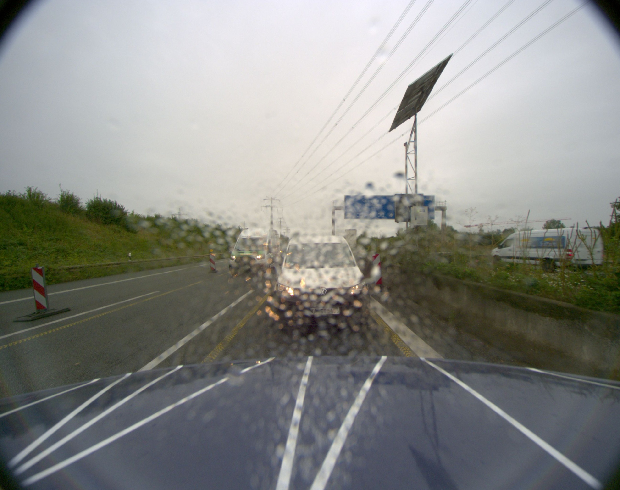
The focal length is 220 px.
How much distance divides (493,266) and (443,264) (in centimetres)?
145

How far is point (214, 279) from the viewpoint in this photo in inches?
454

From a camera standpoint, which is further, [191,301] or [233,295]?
[233,295]

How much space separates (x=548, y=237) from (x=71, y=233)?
35.6 m

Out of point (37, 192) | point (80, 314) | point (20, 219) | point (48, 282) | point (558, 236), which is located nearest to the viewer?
point (80, 314)

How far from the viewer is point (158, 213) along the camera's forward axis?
122ft

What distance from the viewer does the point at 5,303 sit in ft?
23.6

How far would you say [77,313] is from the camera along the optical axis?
5.86 metres

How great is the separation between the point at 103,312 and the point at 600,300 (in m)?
9.43

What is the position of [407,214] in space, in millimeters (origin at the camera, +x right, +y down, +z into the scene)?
(3668, -1272, 8311)

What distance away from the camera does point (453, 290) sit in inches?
164

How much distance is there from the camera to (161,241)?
90.6 ft

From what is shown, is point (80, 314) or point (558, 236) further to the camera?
point (558, 236)

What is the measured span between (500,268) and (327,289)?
182 inches

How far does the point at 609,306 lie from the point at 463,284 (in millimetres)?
1774

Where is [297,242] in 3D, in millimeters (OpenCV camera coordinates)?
(-372, -128, 5845)

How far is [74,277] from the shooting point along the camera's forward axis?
37.6 feet

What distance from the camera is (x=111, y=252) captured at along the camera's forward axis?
18.9 meters

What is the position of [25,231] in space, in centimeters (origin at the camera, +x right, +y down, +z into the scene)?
(-1896, -107, 1445)

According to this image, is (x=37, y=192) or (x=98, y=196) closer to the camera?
(x=37, y=192)

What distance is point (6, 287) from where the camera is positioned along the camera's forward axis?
8936 mm

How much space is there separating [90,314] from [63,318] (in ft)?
1.57

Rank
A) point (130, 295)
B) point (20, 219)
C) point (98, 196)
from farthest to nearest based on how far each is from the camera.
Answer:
point (98, 196) → point (20, 219) → point (130, 295)
